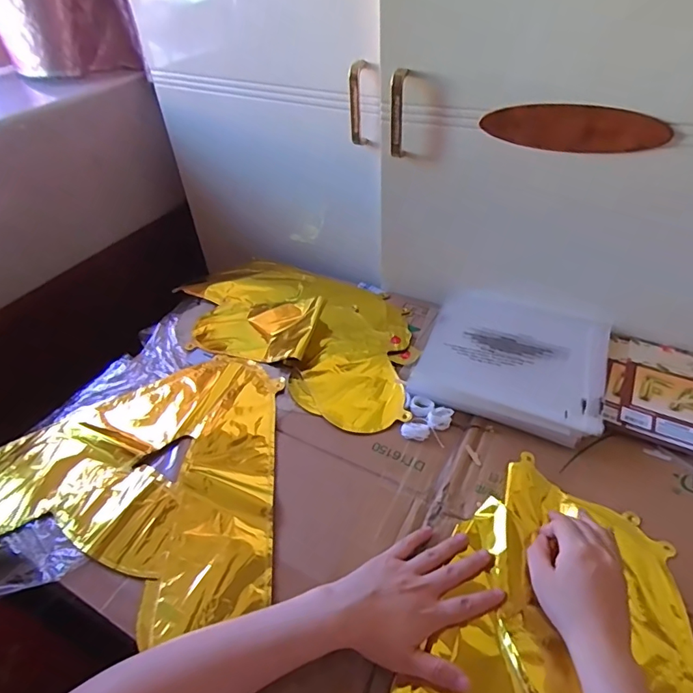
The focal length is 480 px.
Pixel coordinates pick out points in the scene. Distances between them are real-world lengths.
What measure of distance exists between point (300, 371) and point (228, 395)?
103mm

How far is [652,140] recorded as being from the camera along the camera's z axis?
51.5cm

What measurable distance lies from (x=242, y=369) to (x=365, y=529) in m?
0.287

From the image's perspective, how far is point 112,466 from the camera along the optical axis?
21.96 inches

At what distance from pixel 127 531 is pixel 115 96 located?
85.1cm

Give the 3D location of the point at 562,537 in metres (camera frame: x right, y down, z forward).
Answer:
(0.194, 0.172, 0.435)

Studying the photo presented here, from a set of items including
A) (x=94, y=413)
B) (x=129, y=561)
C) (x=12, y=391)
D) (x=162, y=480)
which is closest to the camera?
(x=129, y=561)

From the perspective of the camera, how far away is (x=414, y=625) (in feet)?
1.316

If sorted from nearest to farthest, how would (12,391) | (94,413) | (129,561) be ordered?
(129,561)
(94,413)
(12,391)

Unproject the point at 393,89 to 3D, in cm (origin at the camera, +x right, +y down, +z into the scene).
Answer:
(5.7, -31.3, 59.2)

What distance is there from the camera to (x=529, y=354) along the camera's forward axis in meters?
0.643

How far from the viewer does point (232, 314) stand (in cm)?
76.7

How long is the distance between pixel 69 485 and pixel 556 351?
62.2 cm

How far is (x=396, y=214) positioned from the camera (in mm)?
711

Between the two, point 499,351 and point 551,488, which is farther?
point 499,351

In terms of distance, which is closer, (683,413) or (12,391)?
(683,413)

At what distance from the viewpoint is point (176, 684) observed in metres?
0.338

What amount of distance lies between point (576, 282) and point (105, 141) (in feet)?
2.951

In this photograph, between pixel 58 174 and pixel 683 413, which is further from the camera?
pixel 58 174

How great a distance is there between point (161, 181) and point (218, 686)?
1.060 m

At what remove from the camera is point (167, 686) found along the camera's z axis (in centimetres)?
33.7

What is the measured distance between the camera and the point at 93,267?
100.5 cm

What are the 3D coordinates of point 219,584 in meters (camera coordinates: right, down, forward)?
(-0.121, 0.226, 0.452)
